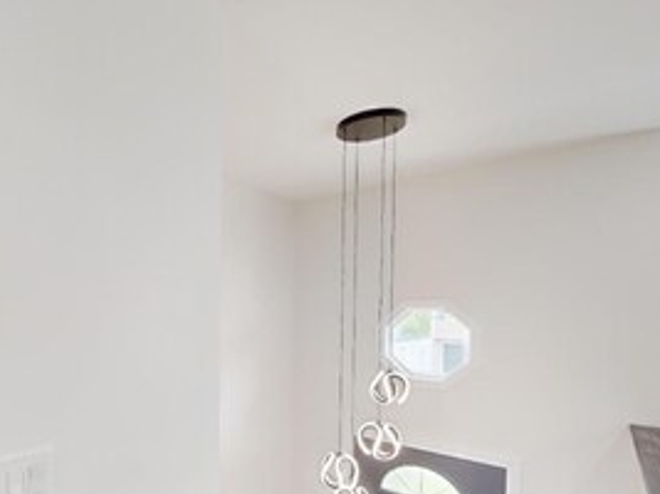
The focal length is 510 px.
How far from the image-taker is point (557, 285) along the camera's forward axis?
324 centimetres

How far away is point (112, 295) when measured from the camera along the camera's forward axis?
1027 mm

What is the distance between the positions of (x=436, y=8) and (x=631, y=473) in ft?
7.98

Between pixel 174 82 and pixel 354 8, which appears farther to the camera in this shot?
pixel 354 8

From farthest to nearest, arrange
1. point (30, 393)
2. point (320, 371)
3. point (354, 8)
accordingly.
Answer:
point (320, 371), point (354, 8), point (30, 393)

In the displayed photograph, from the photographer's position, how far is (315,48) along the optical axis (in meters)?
1.88

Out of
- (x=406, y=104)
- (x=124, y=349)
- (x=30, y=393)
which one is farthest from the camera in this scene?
(x=406, y=104)

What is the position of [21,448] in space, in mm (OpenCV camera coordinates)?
(-579, 379, 788)

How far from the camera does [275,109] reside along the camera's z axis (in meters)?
2.36

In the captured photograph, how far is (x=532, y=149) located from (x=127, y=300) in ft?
8.86

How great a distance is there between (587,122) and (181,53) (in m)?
2.17

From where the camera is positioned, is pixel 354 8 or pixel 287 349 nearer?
pixel 354 8

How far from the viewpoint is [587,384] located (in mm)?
3117

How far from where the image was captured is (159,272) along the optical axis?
116cm

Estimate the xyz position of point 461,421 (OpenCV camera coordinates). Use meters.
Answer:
(0.69, 1.08, 3.36)

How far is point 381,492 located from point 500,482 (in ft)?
2.37

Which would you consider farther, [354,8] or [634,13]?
[634,13]

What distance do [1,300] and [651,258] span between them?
3025 millimetres

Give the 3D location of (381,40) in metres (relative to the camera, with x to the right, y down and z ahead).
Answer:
(0.10, -0.65, 1.91)

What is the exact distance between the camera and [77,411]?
916mm

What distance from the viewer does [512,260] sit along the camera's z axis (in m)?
3.36

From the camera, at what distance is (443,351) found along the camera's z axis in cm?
349

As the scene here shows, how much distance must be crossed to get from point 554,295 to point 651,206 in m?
0.55
